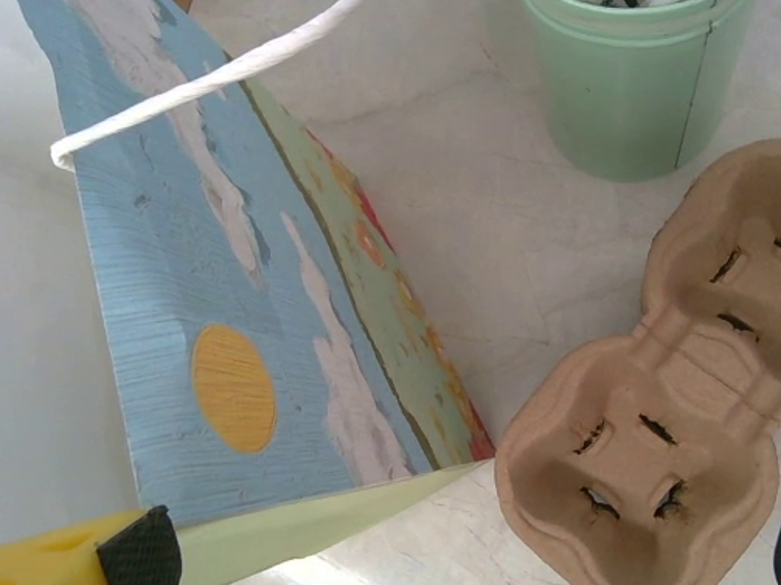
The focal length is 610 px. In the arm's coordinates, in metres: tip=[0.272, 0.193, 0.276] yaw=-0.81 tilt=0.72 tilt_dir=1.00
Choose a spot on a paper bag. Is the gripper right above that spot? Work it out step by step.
Paper bag: pixel (211, 292)
Spot straight below the gripper: (562, 483)
Offset right in the picture ~ -0.068 m
Offset up in the picture ~ 0.050 m
Picture right, in the arm's axes = (cos(yaw), sin(yaw)) = (cos(-0.81), sin(-0.81)) = (0.689, -0.724)
Picture up, in the arm's axes = (-sin(yaw), cos(yaw)) = (0.724, 0.689)
Move = offset right * picture right + offset up * picture up = -0.068 * (0.689, -0.724) + 0.050 * (0.724, 0.689) = (-0.011, 0.084) m
Target = tip + move = (0.272, 0.193) + (-0.011, 0.084) = (0.261, 0.277) m
Length of the move = sqrt((-0.011)**2 + 0.084**2) = 0.085 m
Lined up (within 0.02 m)? 0.085 >= 0.02, so no
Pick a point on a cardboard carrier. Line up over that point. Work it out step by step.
Cardboard carrier: pixel (722, 385)
Spot straight below the gripper: (562, 483)
Offset right in the picture ~ 0.069 m
Offset up in the picture ~ 0.041 m
Picture right, in the arm's axes = (cos(yaw), sin(yaw)) = (cos(-0.81), sin(-0.81)) = (0.689, -0.724)
Picture up, in the arm's axes = (-sin(yaw), cos(yaw)) = (0.724, 0.689)
Move = offset right * picture right + offset up * picture up = 0.069 * (0.689, -0.724) + 0.041 * (0.724, 0.689) = (0.077, -0.022) m
Target = tip + move = (0.272, 0.193) + (0.077, -0.022) = (0.349, 0.171) m
Length of the move = sqrt(0.077**2 + (-0.022)**2) = 0.080 m
Lined up already (within 0.02 m)? 0.080 >= 0.02, so no
